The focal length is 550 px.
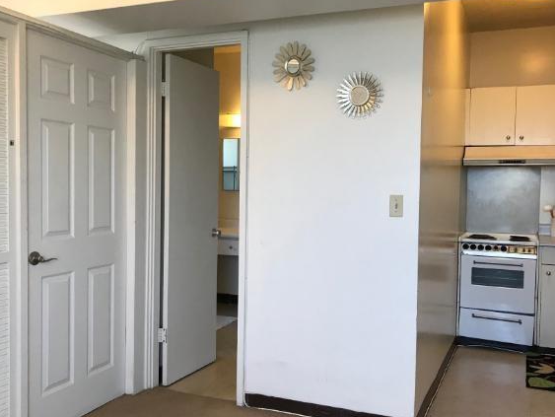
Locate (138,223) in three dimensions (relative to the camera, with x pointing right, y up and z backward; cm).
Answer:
(-83, -9, -329)

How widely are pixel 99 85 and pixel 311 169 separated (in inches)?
49.3

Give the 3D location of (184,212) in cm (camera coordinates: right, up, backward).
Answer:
(-60, -3, -358)

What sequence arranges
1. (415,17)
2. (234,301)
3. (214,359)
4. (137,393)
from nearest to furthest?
1. (415,17)
2. (137,393)
3. (214,359)
4. (234,301)

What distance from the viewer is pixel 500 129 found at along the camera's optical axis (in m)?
4.49

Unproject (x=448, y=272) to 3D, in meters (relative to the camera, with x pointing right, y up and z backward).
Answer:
(1.21, -0.46, -3.86)

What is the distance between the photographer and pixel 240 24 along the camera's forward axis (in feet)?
10.1

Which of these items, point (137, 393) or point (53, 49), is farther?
point (137, 393)

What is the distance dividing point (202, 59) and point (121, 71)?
2.91ft

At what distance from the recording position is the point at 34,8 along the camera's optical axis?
2.88 meters

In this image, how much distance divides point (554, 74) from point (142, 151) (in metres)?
3.49

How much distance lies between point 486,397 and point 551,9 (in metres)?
2.91

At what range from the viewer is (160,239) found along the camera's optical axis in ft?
11.3

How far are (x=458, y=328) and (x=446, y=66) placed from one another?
2.18 metres

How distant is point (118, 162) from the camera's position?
3.19 metres

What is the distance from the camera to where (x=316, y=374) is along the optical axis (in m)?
3.00

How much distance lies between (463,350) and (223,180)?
9.83 feet

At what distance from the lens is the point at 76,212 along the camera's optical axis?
2900 millimetres

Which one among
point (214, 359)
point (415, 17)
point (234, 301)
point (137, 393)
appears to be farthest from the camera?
point (234, 301)

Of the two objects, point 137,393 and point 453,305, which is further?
point 453,305

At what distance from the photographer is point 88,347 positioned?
302 centimetres

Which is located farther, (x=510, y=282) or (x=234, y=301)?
(x=234, y=301)

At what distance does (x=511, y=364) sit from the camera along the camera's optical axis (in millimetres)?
3988
